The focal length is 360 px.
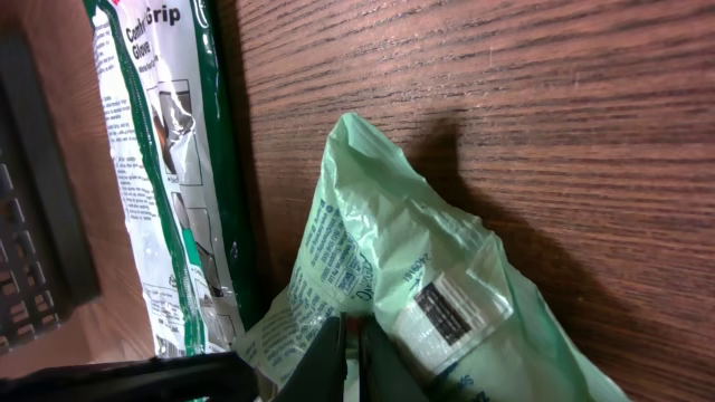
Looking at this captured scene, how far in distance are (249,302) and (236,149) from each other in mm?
64

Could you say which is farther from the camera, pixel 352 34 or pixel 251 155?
pixel 251 155

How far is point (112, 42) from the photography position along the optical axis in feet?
0.565

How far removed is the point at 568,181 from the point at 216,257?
0.412 ft

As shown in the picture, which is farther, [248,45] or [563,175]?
[248,45]

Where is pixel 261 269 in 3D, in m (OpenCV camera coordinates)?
(-0.039, 0.030, 0.155)

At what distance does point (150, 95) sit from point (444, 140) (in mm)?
139

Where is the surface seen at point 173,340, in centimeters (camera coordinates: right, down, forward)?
(-11.1, 8.6, 22.1)

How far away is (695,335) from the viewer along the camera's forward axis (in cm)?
6.2

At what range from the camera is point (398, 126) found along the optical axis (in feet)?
0.300

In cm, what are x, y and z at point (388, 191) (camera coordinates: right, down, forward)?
(0.7, -0.2, 7.8)

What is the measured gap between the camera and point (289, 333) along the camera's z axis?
111 millimetres

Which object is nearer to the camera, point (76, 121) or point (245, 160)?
point (245, 160)

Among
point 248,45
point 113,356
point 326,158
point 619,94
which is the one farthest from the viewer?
point 113,356

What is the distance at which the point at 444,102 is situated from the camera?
0.082m

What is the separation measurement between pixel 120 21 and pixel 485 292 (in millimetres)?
179

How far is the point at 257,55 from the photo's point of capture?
0.122 m

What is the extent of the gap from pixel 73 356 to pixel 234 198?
0.790 meters

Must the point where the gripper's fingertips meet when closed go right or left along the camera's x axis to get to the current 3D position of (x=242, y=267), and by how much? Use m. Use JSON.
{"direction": "left", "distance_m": 0.046}

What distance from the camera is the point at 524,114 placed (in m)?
0.071

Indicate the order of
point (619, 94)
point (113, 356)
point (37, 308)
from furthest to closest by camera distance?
point (113, 356)
point (37, 308)
point (619, 94)

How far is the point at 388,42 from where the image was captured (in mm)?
88

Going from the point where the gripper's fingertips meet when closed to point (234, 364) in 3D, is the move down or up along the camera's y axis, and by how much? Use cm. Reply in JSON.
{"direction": "down", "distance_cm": 2.8}

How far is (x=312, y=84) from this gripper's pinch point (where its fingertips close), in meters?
0.072

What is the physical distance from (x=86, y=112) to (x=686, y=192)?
0.351 m

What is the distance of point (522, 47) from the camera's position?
0.225ft

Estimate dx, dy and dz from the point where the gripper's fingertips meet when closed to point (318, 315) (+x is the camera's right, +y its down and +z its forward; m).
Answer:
(-0.009, -0.003, 0.005)
